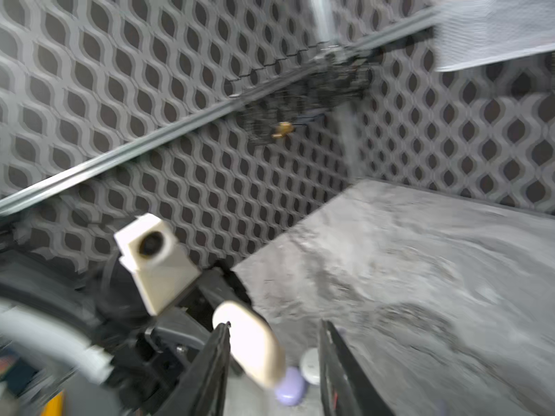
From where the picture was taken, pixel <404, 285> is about 45.0 centimeters away.
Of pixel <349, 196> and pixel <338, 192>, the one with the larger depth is pixel <338, 192>.
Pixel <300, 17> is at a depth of 66.3 centimeters.
